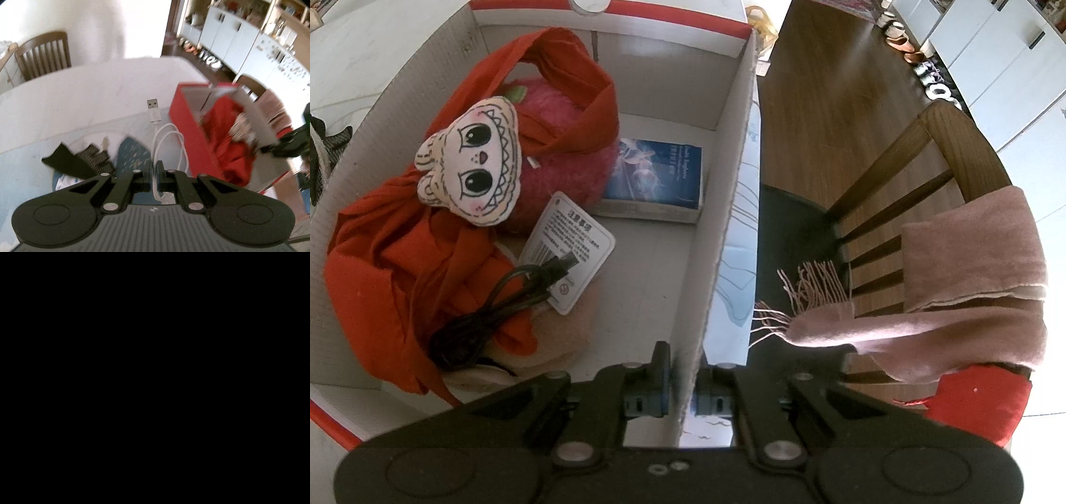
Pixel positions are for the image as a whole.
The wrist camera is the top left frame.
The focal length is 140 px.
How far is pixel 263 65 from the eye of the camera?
127.2 cm

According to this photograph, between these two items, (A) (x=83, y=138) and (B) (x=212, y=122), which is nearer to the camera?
(B) (x=212, y=122)

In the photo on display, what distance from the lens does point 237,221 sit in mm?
44

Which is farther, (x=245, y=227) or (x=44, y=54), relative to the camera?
(x=44, y=54)

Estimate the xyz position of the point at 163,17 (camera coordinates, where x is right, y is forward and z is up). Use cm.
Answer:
(8.7, 97.1, 94.9)

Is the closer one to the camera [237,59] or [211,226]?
[211,226]

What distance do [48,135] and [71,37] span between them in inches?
36.95

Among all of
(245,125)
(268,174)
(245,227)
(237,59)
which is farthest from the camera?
(237,59)

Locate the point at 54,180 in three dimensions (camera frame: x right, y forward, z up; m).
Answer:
(-0.215, 0.245, -0.112)

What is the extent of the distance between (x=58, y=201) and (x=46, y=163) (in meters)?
0.257

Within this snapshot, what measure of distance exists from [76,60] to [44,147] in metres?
1.001

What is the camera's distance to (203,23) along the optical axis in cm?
202.6

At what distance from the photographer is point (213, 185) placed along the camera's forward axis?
0.081 metres

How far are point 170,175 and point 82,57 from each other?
1.246 meters

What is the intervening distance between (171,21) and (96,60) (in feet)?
7.482

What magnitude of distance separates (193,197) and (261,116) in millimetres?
352

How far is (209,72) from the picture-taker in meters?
1.961

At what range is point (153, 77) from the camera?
471 millimetres

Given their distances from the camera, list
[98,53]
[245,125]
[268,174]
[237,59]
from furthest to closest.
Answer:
[237,59] > [98,53] > [268,174] > [245,125]

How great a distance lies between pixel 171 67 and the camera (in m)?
0.523

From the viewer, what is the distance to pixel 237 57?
5.286ft

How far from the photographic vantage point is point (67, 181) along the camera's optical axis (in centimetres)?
24.8

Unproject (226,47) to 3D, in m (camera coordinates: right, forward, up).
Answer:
(1.080, 1.727, 1.211)
